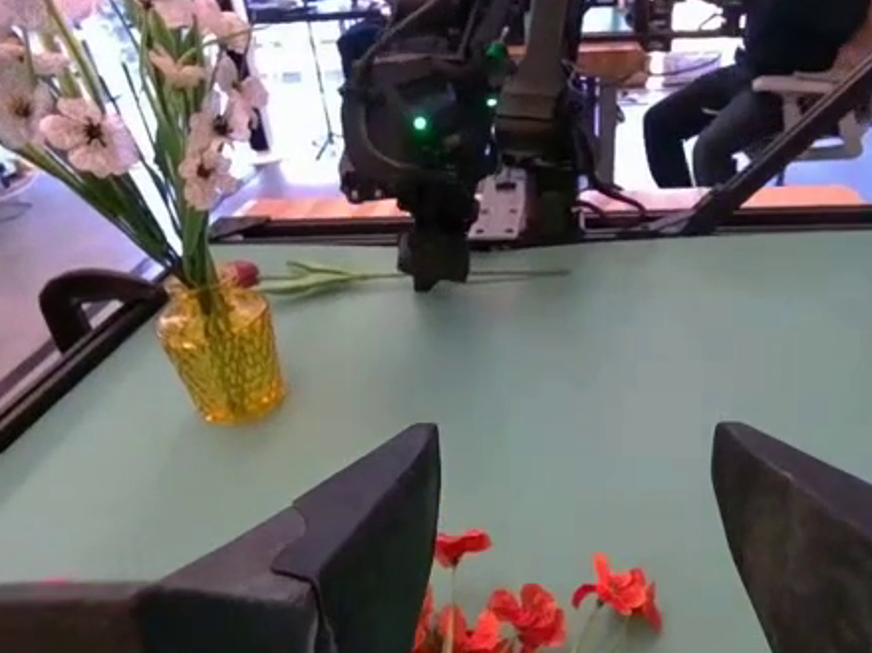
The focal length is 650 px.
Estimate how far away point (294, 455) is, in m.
0.418
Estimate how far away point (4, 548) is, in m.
0.362
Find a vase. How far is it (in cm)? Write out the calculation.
Position in the image: (217, 336)
Endpoints: (206, 288), (234, 424)
Size in the image = sqrt((234 - 206)**2 + (424 - 288)**2) = 139 px
Physical size ~ 9.6 cm
Depth = focal length * physical size / size in the image = 650 * 9.6 / 139 = 44.9 cm
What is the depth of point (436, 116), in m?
0.428
